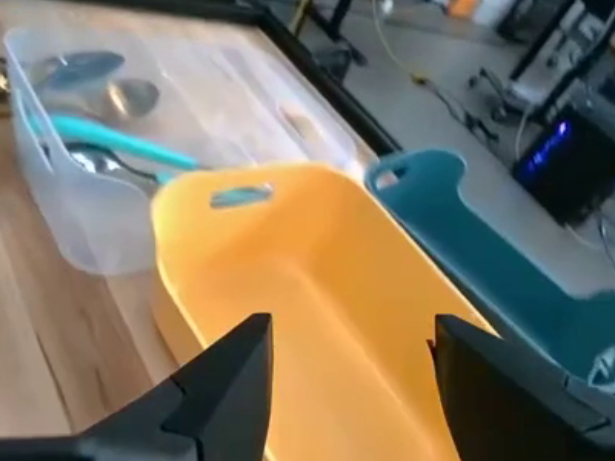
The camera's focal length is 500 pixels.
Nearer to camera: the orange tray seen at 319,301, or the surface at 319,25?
The orange tray seen at 319,301
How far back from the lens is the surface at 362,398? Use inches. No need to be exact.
Approximately 12 inches
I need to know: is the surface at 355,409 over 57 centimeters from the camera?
No
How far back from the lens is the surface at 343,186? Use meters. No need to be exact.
Approximately 0.32 meters
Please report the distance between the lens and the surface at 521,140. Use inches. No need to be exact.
Approximately 136 inches
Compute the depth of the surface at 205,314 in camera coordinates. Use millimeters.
Approximately 294 millimeters
